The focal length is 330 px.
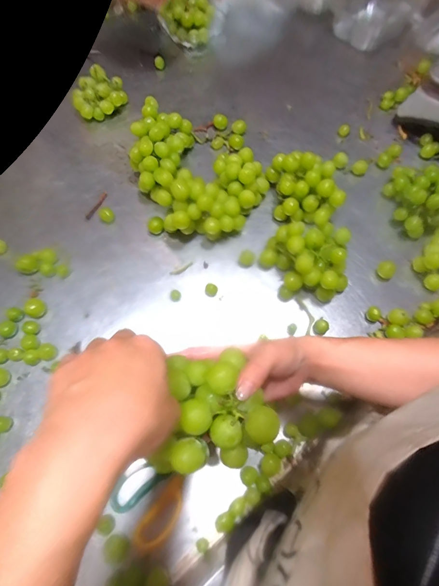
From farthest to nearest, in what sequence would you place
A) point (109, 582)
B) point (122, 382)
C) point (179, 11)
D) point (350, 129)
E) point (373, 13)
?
point (373, 13) → point (179, 11) → point (350, 129) → point (109, 582) → point (122, 382)

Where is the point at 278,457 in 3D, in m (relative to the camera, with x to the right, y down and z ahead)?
(0.077, 0.213, 0.424)

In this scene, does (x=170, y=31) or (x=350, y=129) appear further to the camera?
(x=170, y=31)

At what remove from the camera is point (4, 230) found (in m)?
0.560

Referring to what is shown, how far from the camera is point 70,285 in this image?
0.519 meters

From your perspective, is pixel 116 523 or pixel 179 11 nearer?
pixel 116 523

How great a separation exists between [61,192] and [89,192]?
0.169 ft

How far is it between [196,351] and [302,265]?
226 mm

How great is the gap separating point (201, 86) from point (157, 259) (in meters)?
0.440

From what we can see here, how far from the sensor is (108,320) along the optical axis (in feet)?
1.626

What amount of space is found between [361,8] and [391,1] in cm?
7.1

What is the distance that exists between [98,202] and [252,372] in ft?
1.529

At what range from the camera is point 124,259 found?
553 millimetres

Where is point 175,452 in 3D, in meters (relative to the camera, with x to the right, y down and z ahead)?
(-0.033, 0.122, 0.250)

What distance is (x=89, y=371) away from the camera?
19.5 centimetres

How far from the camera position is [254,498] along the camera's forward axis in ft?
1.294

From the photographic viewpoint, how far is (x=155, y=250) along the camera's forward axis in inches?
22.36

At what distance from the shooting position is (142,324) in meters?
0.496

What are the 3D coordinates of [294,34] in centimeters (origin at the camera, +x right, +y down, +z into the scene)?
(17.0, -58.6, 73.9)

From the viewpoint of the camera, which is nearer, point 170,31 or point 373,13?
point 170,31

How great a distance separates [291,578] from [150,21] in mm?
1024

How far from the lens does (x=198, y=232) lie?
0.588 meters

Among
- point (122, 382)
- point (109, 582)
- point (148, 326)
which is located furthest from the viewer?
point (148, 326)
